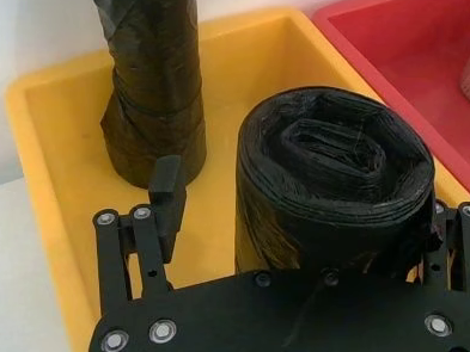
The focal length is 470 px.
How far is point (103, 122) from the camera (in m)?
0.27
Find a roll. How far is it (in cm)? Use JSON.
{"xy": [336, 173], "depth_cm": 12.9}
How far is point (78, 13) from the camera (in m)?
0.25
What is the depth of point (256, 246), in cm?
13.3
